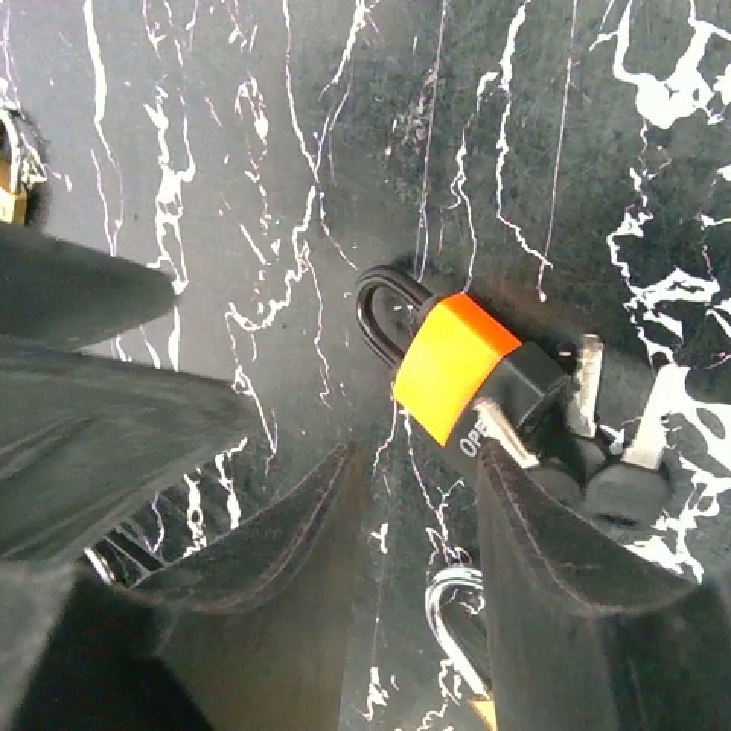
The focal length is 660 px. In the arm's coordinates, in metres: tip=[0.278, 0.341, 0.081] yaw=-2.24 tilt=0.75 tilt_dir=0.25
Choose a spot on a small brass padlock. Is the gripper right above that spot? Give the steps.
Small brass padlock: pixel (454, 577)
Spot straight below the gripper: (489, 381)
Gap right in the image ≈ -0.019 m
Gap up in the image ≈ -0.093 m
Image right, in the arm's axes = (cos(yaw), sin(yaw)) = (cos(-2.24), sin(-2.24)) = (-0.620, -0.784)
Image up, in the arm's axes = (-sin(yaw), cos(yaw)) = (0.784, -0.620)
Move = gap right * image right + gap up * image up = -0.019 * (-0.620, -0.784) + (-0.093) * (0.784, -0.620) = (-0.061, 0.073) m
Goal = tip + move = (0.278, 0.341) + (-0.061, 0.073) = (0.217, 0.414) m
Length of the move = sqrt((-0.061)^2 + 0.073^2) = 0.095 m
Lined up (within 0.02 m)? 0.095 >= 0.02, so no
